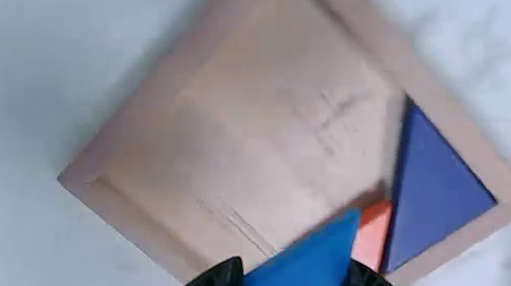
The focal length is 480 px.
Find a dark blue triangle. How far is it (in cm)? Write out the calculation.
Position in the image: (435, 187)
Edge pixels: (393, 186), (495, 200)
Apparent size = √((495 − 393)² + (200 − 186)²) = 103 px
Actual size ≈ 3.5 cm
Depth = focal length × actual size / apparent size = 480 × 3.5 / 103 = 16.3 cm
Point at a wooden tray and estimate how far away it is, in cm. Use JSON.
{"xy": [245, 144], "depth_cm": 16.6}
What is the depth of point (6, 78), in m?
0.160
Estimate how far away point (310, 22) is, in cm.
14.6
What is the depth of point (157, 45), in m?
0.152
